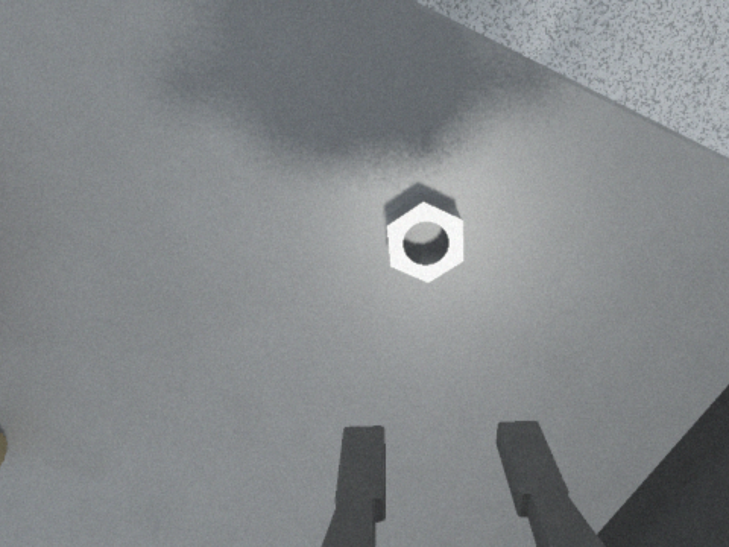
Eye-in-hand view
Operator: Pick the nearer of the nut at [429, 259] and the spot at [307, 359].
a) the nut at [429, 259] b) the spot at [307, 359]
Robot: a
Operator: distance the spot at [620, 3] and the nut at [429, 259]
a) 217.6 cm b) 108.9 cm c) 54.5 cm
Robot: b
Operator: Depth reading at the spot at [170, 123]?
a) 11.8 cm b) 20.5 cm
Robot: b
Operator: What is the distance between the camera and the spot at [325, 376]?
a) 25.4 cm b) 16.2 cm c) 39.9 cm d) 10.3 cm
Robot: a
